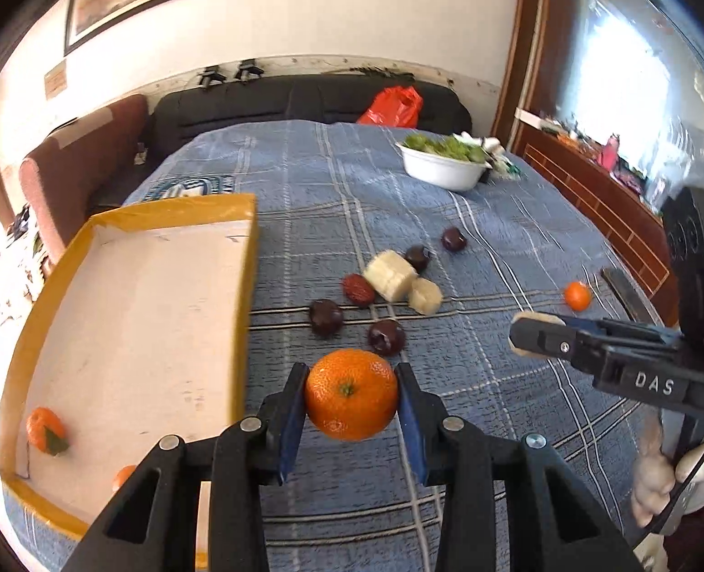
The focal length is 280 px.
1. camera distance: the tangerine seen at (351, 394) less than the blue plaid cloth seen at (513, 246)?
yes
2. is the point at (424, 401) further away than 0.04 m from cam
yes
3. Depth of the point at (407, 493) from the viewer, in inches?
approx. 5.2 in
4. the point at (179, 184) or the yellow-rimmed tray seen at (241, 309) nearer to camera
the yellow-rimmed tray seen at (241, 309)
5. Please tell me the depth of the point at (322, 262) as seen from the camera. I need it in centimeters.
approx. 27.0 cm
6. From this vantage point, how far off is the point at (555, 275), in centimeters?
approx. 29.5 cm
